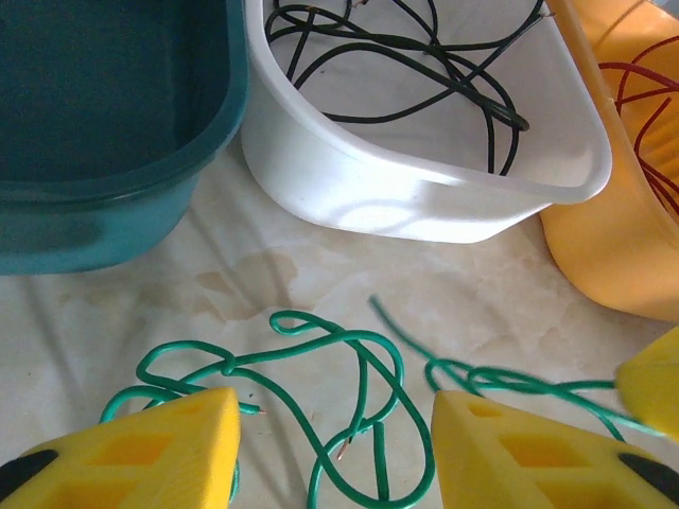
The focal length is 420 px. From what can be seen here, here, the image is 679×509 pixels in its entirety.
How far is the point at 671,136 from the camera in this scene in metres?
0.316

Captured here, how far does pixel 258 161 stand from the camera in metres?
0.162

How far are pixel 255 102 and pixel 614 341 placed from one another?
0.224m

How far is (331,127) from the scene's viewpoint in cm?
12.1

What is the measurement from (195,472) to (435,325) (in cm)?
13.7

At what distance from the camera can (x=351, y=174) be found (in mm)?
137

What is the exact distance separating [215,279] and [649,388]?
145mm

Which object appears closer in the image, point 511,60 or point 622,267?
point 622,267

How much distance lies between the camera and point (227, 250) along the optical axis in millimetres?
164

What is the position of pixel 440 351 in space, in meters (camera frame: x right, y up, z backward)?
(0.047, -0.041, -0.181)

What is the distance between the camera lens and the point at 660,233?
0.579 ft

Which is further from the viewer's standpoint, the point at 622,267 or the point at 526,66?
the point at 526,66

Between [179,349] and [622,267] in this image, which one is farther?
[622,267]

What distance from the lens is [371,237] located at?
19.4 cm

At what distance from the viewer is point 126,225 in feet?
0.365

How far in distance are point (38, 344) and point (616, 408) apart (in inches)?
9.81

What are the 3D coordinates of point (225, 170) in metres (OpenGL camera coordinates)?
(-0.046, 0.038, -0.180)

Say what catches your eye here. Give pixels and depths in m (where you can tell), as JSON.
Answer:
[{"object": "white bin", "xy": [424, 207], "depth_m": 0.158}, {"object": "red cables", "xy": [645, 95]}, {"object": "black cables", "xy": [456, 83]}, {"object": "orange bin", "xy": [605, 255], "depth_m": 0.203}, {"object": "teal bin", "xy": [106, 202], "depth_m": 0.088}]
